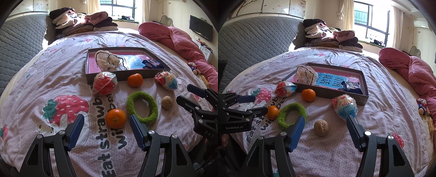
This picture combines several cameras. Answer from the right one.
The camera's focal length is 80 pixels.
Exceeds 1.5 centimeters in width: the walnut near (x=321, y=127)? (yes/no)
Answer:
yes
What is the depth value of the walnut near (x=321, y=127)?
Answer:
about 15.5 centimeters
